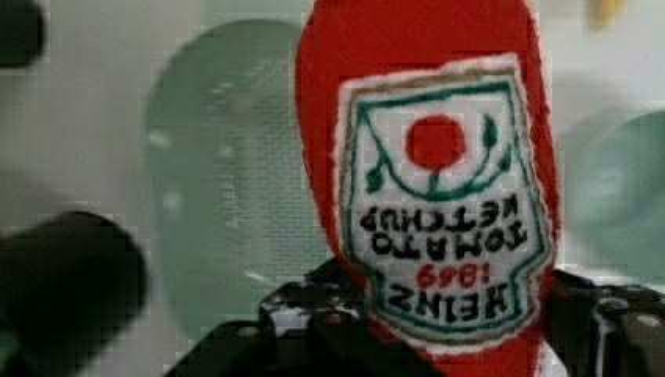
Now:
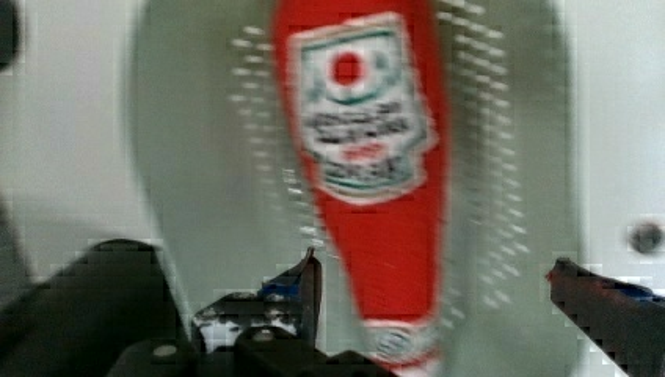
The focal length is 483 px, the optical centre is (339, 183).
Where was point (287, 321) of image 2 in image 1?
on the gripper
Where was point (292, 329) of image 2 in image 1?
on the gripper
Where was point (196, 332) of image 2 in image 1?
on the gripper
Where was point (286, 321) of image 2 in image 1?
on the gripper
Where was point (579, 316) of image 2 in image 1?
on the gripper
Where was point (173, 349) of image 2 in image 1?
on the gripper
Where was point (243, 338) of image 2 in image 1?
on the gripper
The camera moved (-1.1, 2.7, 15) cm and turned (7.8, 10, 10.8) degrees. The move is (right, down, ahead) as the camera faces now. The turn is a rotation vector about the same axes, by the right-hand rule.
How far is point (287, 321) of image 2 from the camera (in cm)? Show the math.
Match in image 1: it moves with the camera, so can't triangulate
Depth ≈ 11.1 cm
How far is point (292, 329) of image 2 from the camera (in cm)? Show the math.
Match in image 1: it moves with the camera, so can't triangulate
Depth ≈ 10.9 cm
